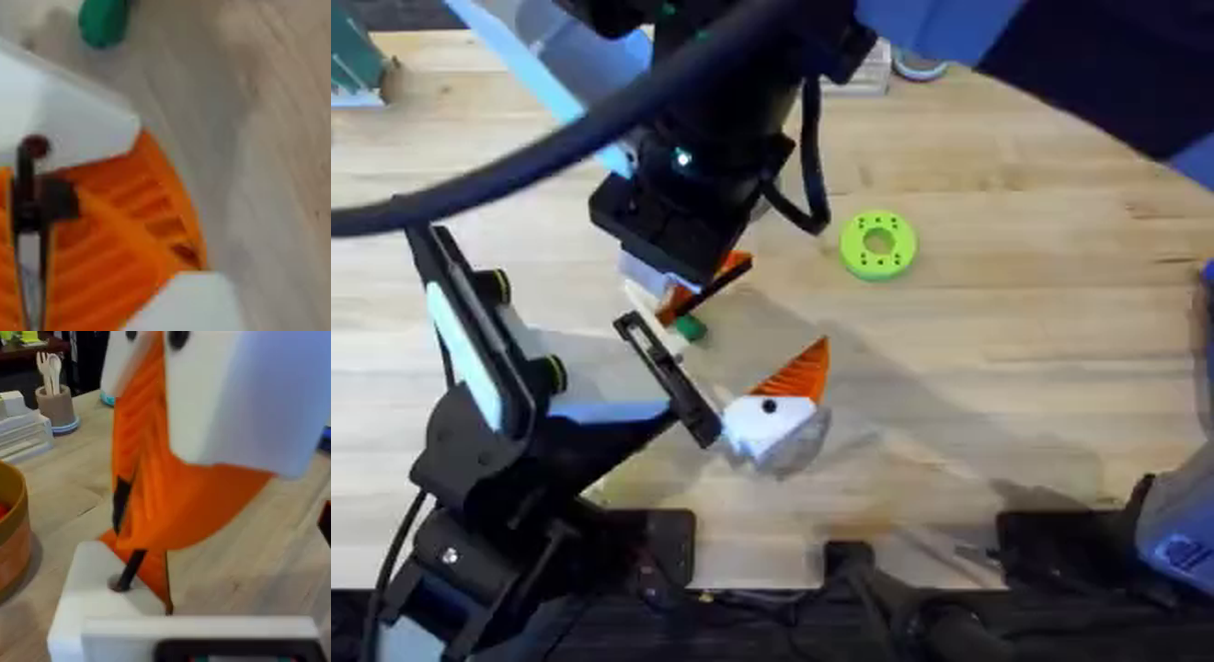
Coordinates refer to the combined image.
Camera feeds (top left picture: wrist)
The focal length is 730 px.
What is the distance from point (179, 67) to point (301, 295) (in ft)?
0.48

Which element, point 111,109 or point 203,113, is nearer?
point 111,109

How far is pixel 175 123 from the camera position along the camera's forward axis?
397 mm

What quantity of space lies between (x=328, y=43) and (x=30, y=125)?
22.1cm

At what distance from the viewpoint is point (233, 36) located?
386 mm

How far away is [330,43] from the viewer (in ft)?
1.28

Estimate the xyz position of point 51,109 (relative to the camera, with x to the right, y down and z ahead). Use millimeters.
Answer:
(-33, -16, 210)

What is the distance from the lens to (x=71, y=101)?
0.690 feet

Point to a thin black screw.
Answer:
(29, 205)

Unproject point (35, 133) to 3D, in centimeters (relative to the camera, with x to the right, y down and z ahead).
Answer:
(-3.8, -0.9, 21.2)

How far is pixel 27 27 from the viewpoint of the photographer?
1.239 ft

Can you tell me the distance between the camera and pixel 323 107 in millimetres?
400

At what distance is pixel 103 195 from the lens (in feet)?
0.73

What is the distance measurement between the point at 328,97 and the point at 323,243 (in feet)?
0.27

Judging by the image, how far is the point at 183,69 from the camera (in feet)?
1.28

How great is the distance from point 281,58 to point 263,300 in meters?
0.14
